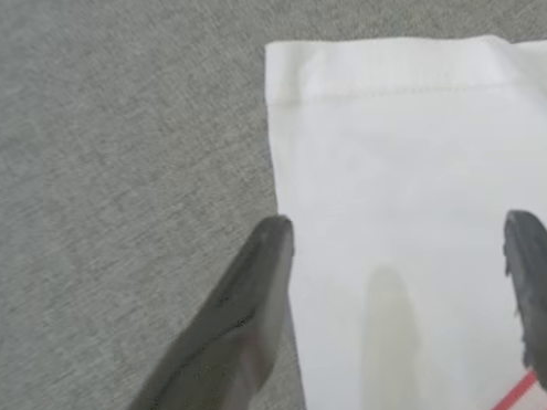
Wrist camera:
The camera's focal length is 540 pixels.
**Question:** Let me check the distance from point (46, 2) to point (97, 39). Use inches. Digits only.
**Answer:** 0.8

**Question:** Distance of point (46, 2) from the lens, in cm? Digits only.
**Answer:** 17.9

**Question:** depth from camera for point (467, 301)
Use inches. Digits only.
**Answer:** 5.7

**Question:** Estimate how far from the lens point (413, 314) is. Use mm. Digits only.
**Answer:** 148

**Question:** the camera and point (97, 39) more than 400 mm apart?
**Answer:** no

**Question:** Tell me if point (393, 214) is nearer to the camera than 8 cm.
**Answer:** no

